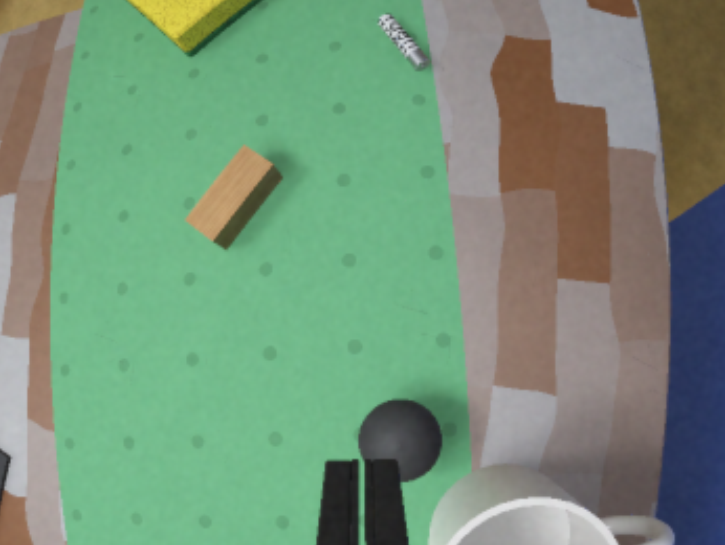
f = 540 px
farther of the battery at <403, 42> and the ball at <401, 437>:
The battery.
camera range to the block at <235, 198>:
0.287 m.
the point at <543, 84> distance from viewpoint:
0.302 m.
